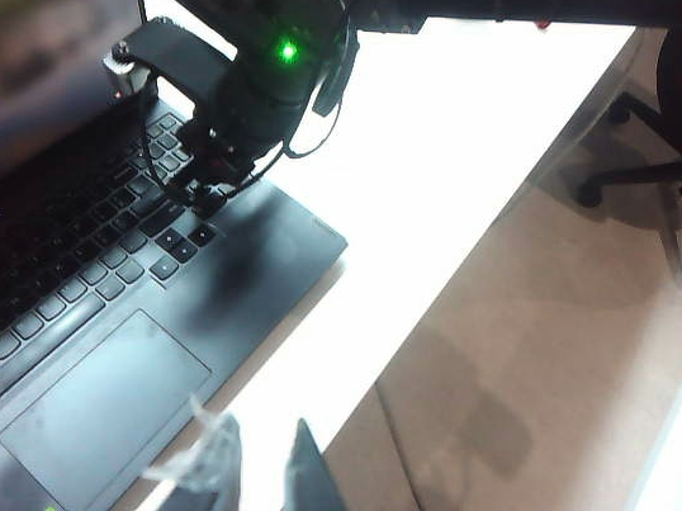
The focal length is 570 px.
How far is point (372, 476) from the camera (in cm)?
114.7
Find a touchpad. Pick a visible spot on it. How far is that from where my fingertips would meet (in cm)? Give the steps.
Where the fingertips would meet: pixel (263, 439), depth ≈ 9.5 cm
Touchpad: pixel (107, 410), depth ≈ 39.4 cm
Forward = object depth - fingertip depth = 39.4 - 9.5 = 29.9 cm
Right of the fingertips ≈ -13.6 cm
Down from the fingertips ≈ 10.0 cm
Distance = sqrt(forward^2 + right^2 + down^2) = sqrt(29.9^2 + (-13.6)^2 + 10.0^2) = 34.3 cm
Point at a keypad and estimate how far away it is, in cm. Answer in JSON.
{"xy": [176, 226], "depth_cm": 48.1}
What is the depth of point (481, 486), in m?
1.165
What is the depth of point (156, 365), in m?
0.414
